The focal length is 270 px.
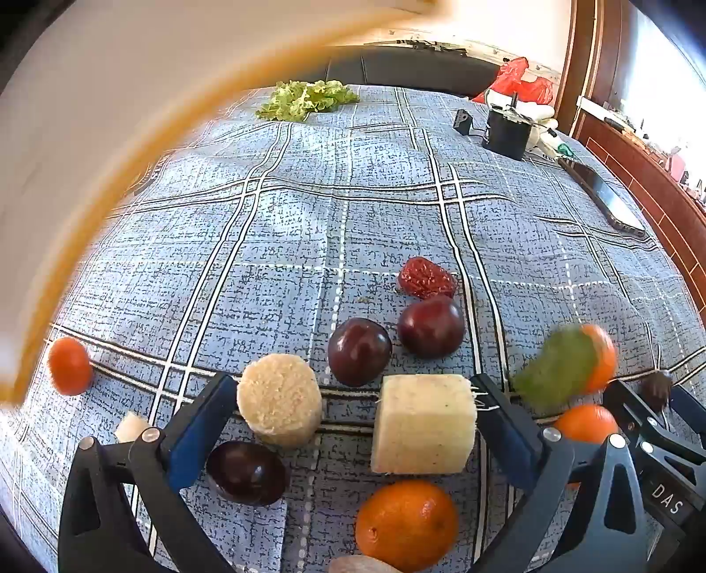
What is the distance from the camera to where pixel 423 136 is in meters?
0.251

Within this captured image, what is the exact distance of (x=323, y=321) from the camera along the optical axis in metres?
0.129

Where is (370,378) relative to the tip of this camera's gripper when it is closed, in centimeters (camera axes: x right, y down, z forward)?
(0.7, -0.4, -3.3)

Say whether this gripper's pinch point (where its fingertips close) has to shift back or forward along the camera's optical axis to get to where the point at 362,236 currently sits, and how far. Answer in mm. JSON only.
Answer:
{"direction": "forward", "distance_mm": 29}

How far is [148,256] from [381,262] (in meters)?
0.166

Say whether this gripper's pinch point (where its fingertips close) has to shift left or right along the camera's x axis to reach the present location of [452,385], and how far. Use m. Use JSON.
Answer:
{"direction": "right", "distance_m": 0.033}

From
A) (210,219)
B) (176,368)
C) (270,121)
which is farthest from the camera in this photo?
(270,121)

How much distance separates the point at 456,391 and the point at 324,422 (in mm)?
53

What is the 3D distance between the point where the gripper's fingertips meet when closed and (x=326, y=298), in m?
0.037

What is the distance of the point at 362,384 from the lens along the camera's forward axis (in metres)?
0.100

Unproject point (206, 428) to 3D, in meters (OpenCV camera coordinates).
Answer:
(-0.051, 0.046, 0.077)

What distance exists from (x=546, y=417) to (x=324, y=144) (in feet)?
0.882

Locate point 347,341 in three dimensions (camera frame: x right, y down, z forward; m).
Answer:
(-0.002, 0.016, 0.097)

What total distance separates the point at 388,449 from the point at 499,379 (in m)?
0.070

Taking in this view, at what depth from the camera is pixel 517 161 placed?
0.230m

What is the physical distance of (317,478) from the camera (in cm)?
8.6

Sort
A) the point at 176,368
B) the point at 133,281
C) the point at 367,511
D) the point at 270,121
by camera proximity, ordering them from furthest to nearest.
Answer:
the point at 270,121 > the point at 133,281 > the point at 176,368 > the point at 367,511

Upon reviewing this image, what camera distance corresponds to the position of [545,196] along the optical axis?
7.89 inches

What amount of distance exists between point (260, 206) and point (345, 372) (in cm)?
14.0

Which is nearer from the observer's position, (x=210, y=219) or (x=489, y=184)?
(x=210, y=219)

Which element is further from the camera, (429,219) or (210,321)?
(429,219)

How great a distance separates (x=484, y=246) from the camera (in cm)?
16.2

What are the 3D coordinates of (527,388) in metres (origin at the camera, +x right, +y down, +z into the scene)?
(0.079, 0.042, 0.098)

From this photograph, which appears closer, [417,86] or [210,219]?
[210,219]

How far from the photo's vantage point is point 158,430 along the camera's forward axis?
0.204 feet

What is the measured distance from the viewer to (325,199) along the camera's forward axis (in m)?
0.180

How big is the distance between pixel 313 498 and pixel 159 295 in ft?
0.464
